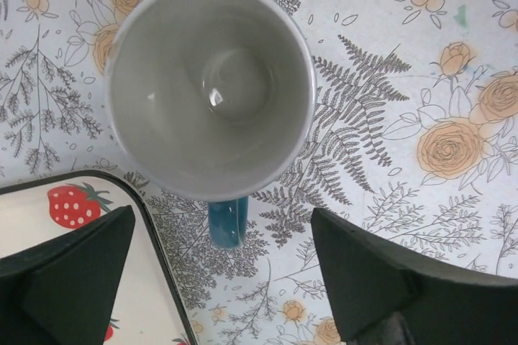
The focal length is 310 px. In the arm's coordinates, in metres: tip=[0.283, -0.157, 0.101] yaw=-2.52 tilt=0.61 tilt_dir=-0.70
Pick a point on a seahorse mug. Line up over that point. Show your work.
Seahorse mug: pixel (248, 107)
Where the gripper would land: (242, 168)
Error right in the image: about 0.006 m
Error up in the image: about 0.048 m
Image right, in the arm's axes = (cos(yaw), sin(yaw)) = (cos(-2.52), sin(-2.52)) = (-0.813, -0.582)
Image up, in the arm's axes = (-sin(yaw), cos(yaw)) = (0.582, -0.813)
Move = error right * image right + error up * image up = 0.006 * (-0.813, -0.582) + 0.048 * (0.582, -0.813) = (0.023, -0.043) m
Target = tip + move = (0.283, -0.157) + (0.023, -0.043) = (0.306, -0.200) m
Length of the move = sqrt(0.023^2 + (-0.043)^2) = 0.049 m
Lined up before the move (within 0.02 m)? 0.049 >= 0.02, so no
